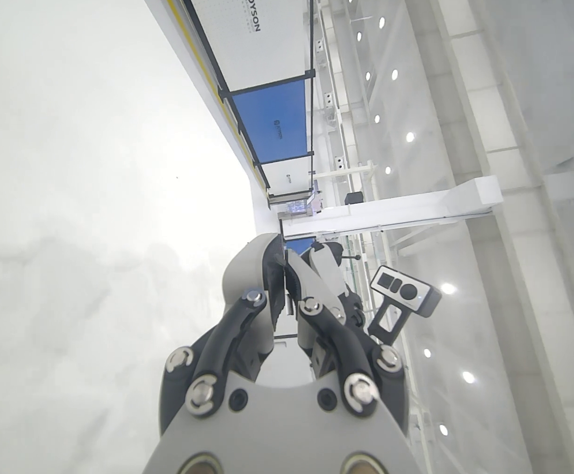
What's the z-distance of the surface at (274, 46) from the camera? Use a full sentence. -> The surface at (274, 46) sits 166.5 cm from the camera.
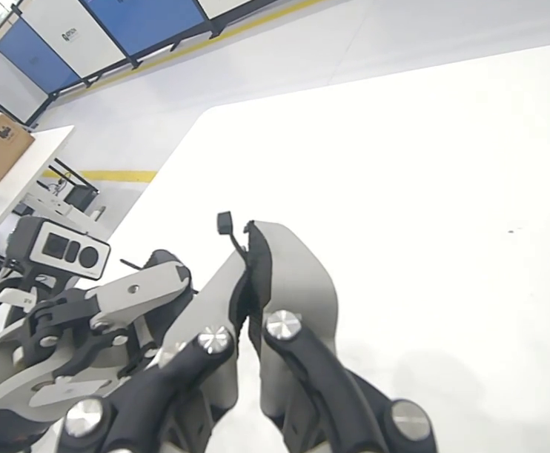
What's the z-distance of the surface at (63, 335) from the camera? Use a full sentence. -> The surface at (63, 335) sits 16.1 cm from the camera.
